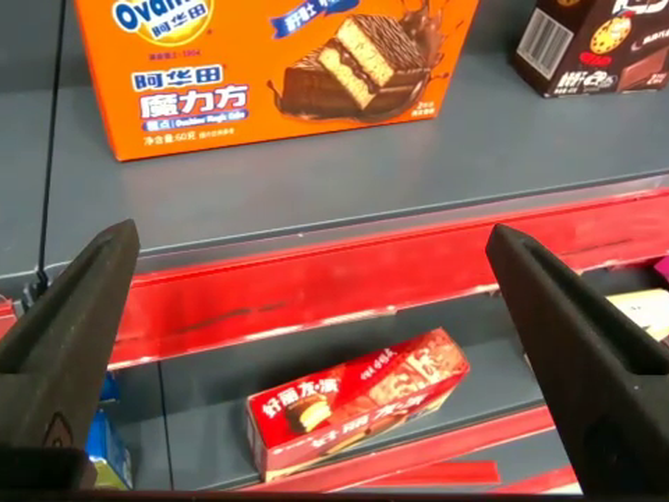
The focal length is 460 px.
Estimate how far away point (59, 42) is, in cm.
29.3
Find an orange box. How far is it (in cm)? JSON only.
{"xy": [222, 71], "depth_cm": 20.6}
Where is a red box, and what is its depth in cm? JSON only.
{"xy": [328, 410], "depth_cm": 46.0}
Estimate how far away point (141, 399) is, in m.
0.560
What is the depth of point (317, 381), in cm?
47.7
